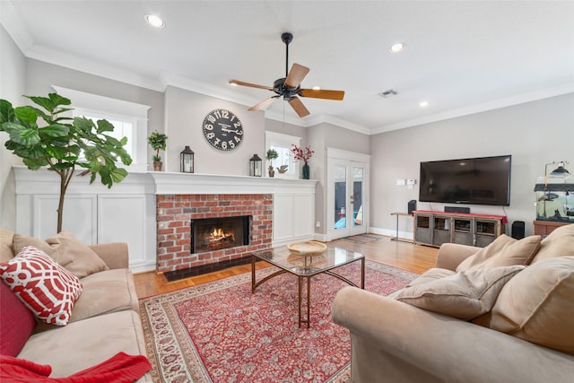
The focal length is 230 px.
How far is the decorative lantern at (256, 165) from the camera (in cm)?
389.6
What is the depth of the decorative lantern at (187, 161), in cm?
323.8
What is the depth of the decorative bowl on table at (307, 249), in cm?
223.2
